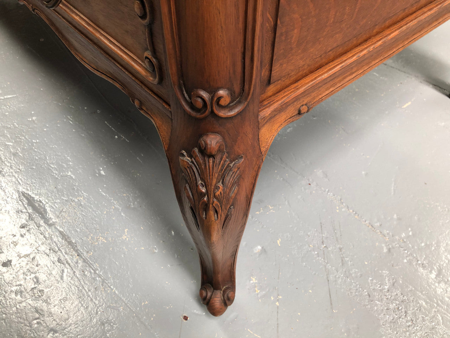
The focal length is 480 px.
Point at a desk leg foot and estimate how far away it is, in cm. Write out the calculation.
Position in the image: (216, 209)
Opposite edges: (213, 132), (218, 315)
Size in pixels = sqrt((218 - 213)^2 + (315 - 132)^2) = 183 px
Physical size: about 16.1 cm
Depth = focal length * physical size / size in pixels = 480 * 16.1 / 183 = 42.2 cm
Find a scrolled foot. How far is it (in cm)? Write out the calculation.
Position in the image: (216, 299)
Opposite edges: (199, 293), (232, 302)
Size in pixels = sqrt((232 - 199)^2 + (302 - 293)^2) = 34 px
Physical size: about 3.8 cm
Depth = focal length * physical size / size in pixels = 480 * 3.8 / 34 = 53.6 cm
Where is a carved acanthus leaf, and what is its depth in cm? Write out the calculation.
Position in the image: (210, 183)
Opposite edges: (208, 133), (213, 241)
Size in pixels = sqrt((213 - 208)^2 + (241 - 133)^2) = 108 px
Physical size: about 9.0 cm
Depth = focal length * physical size / size in pixels = 480 * 9.0 / 108 = 40.0 cm
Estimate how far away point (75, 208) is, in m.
0.624
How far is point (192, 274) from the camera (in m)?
0.575
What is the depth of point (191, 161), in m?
0.409
